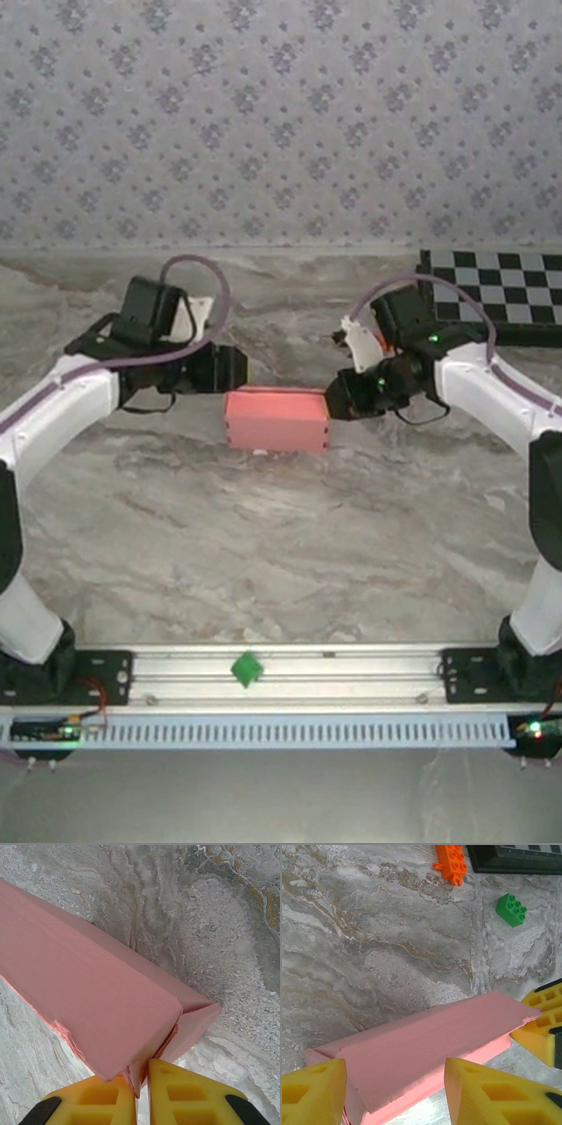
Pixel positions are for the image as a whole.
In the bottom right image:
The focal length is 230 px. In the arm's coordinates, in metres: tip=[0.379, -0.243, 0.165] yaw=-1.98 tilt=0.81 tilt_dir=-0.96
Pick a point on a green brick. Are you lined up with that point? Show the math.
Green brick: pixel (511, 908)
Going straight down, the gripper lands at: (363, 1062)
Offset right in the picture ≈ 0.282 m
Offset up in the picture ≈ 0.218 m
Picture right, in the arm's axes = (cos(yaw), sin(yaw)) = (cos(-1.98), sin(-1.98)) = (-0.398, -0.917)
Picture up, in the arm's axes = (-sin(yaw), cos(yaw)) = (0.917, -0.398)
Move = offset right × picture right + offset up × picture up = 0.282 × (-0.398, -0.917) + 0.218 × (0.917, -0.398) = (0.088, -0.345) m
New position = tip + move = (0.379, -0.243) + (0.088, -0.345) = (0.467, -0.588) m
Length of the move = √(0.088² + (-0.345)²) = 0.356 m
Lined up (within 0.02 m)? 0.356 ≥ 0.02, so no
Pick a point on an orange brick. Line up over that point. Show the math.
Orange brick: pixel (450, 861)
Going straight down, the gripper lands at: (363, 1062)
Offset right in the picture ≈ 0.152 m
Offset up in the picture ≈ 0.251 m
Picture right, in the arm's axes = (cos(yaw), sin(yaw)) = (cos(-1.98), sin(-1.98)) = (-0.398, -0.917)
Picture up, in the arm's axes = (-sin(yaw), cos(yaw)) = (0.917, -0.398)
Move = offset right × picture right + offset up × picture up = 0.152 × (-0.398, -0.917) + 0.251 × (0.917, -0.398) = (0.170, -0.239) m
New position = tip + move = (0.379, -0.243) + (0.170, -0.239) = (0.549, -0.482) m
Length of the move = √(0.170² + (-0.239)²) = 0.293 m
Lined up before moving (within 0.02 m)? 0.293 ≥ 0.02, so no
